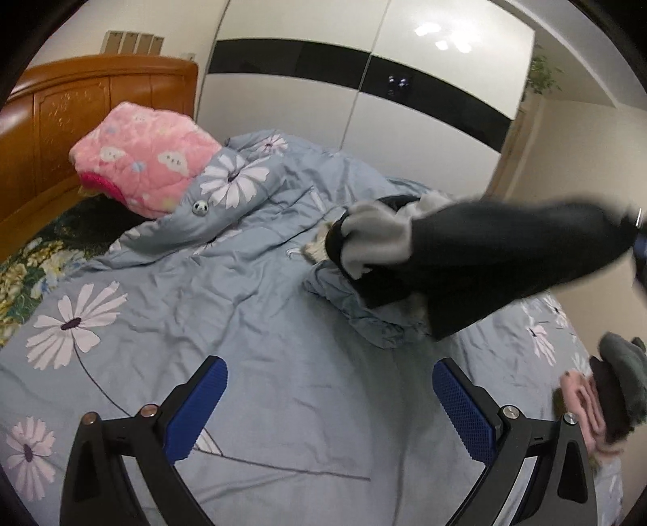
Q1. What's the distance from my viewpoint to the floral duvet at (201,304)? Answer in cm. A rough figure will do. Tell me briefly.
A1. Approximately 35 centimetres.

